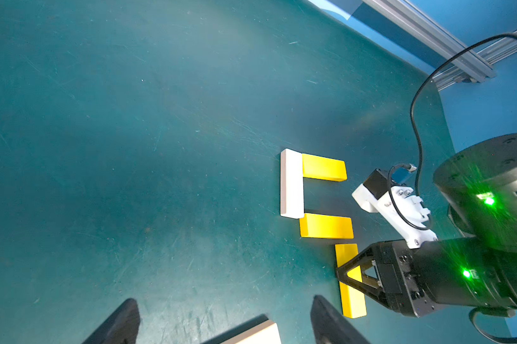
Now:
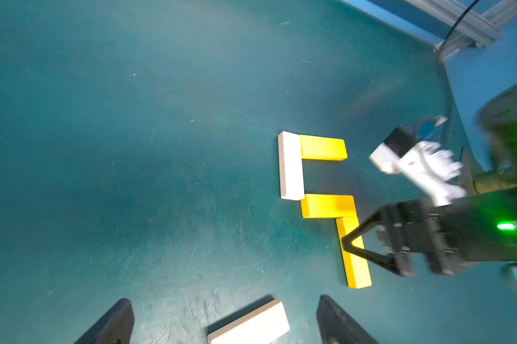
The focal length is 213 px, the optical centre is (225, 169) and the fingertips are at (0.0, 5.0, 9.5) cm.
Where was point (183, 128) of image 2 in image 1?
[187, 137]
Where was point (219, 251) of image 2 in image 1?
[216, 266]
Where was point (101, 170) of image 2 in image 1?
[101, 174]
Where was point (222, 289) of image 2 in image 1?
[216, 306]
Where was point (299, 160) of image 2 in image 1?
[300, 178]
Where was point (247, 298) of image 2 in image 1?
[241, 317]
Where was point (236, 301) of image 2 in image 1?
[230, 319]
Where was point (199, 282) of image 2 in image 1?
[193, 297]
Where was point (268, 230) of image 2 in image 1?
[265, 247]
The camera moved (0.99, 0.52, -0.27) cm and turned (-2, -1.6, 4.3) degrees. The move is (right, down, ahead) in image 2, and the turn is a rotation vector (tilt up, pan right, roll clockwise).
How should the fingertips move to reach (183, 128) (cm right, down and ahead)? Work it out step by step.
Same point in image 1: (187, 137)
Lens distortion: small
Corrected for the turn = (187, 137) rotated by (2, 1.6, -4.3) degrees = (190, 132)
Parallax in x = 190 - 183 = 7 px, too small to triangulate
Depth by eye ≈ 25.0 cm
Right of the camera ≈ -4.9 cm
Down from the camera ≈ -4.6 cm
From the fingertips = (right, down, depth) - fingertips = (-4.9, -4.6, 25.0) - (0.0, 5.0, 9.5) = (-4.9, -9.6, 15.5) cm
Between the fingers? no
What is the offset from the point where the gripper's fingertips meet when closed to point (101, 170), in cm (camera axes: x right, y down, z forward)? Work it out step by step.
Same point in image 1: (101, 174)
Lens distortion: small
Corrected for the turn = (101, 174) rotated by (2, 1.6, -4.3) degrees = (109, 175)
Parallax in x = 109 - 101 = 8 px, too small to triangulate
Depth by eye ≈ 20.9 cm
Right of the camera = (x - centre x) * depth / focal length = (101 - 225) * 20.9 / 213 = -12.2 cm
Down from the camera = (y - centre y) * depth / focal length = (170 - 169) * 20.9 / 213 = 0.1 cm
From the fingertips = (right, down, depth) - fingertips = (-12.2, 0.1, 20.9) - (0.0, 5.0, 9.5) = (-12.2, -4.9, 11.4) cm
Between the fingers? no
